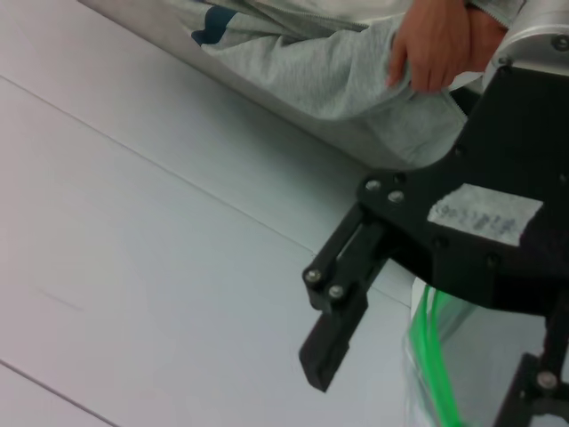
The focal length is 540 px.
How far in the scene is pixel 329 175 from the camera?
1003mm

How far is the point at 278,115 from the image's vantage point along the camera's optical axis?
110.1 centimetres

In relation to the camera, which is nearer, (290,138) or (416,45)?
(416,45)

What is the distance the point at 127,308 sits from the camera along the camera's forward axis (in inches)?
22.15

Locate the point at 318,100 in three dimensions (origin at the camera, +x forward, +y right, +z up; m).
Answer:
(0.807, 0.060, 0.171)

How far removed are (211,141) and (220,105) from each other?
0.456 feet

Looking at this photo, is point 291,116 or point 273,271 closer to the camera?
point 273,271

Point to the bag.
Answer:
(475, 356)

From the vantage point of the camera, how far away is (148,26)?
42.95 inches

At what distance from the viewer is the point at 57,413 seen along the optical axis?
449mm

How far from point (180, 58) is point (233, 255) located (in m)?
0.561

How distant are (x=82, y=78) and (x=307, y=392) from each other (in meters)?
0.609

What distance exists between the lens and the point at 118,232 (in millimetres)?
641

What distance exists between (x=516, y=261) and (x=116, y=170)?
0.624 meters

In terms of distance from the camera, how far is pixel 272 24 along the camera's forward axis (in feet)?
2.775

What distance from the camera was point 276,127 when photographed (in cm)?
105.4

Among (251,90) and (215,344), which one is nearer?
(215,344)

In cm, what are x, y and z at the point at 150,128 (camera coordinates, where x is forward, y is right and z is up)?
(85.1, -20.0, 13.7)
